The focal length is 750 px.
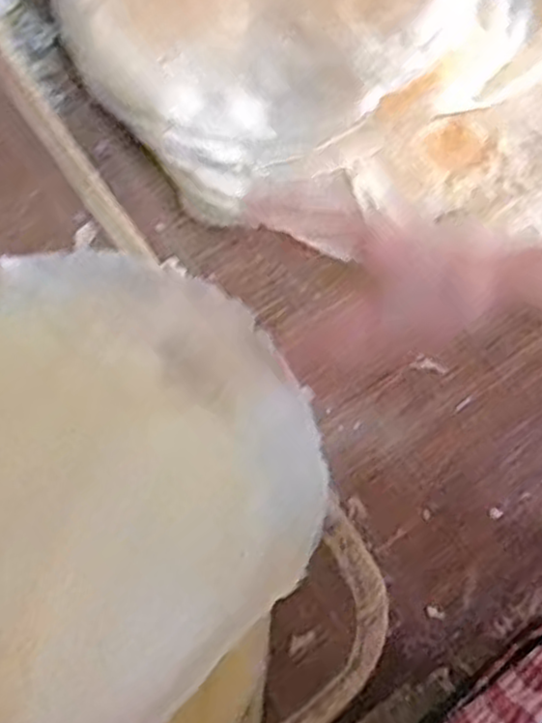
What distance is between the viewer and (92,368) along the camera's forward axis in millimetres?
504

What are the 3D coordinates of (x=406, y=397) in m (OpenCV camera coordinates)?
(0.094, 0.025, 0.511)

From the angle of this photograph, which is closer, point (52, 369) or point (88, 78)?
point (52, 369)

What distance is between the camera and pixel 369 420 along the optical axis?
508 mm

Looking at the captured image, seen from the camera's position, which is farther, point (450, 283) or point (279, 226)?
point (279, 226)

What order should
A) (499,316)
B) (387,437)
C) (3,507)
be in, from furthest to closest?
(387,437) > (3,507) > (499,316)

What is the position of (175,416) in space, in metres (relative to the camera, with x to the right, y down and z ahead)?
(-0.060, 0.034, 0.483)

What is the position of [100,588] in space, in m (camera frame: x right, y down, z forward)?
(-0.090, 0.120, 0.412)

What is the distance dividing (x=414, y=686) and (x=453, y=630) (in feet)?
0.131

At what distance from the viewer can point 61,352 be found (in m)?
0.510

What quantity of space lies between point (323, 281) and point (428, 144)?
0.445ft

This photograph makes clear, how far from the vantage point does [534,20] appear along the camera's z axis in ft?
1.914

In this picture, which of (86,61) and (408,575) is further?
(86,61)

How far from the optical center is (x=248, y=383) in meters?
0.486

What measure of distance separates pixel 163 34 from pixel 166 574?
0.425m

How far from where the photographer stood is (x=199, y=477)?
45.8 cm

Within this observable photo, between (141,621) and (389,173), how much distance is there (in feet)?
1.163

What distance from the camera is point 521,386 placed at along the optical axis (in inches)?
19.94

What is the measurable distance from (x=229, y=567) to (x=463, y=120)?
37.6 centimetres

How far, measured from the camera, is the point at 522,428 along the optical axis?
1.632 feet

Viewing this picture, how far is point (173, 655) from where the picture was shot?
38.2 centimetres

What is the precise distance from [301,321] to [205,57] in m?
0.234

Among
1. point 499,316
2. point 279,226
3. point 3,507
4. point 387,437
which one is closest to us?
point 499,316
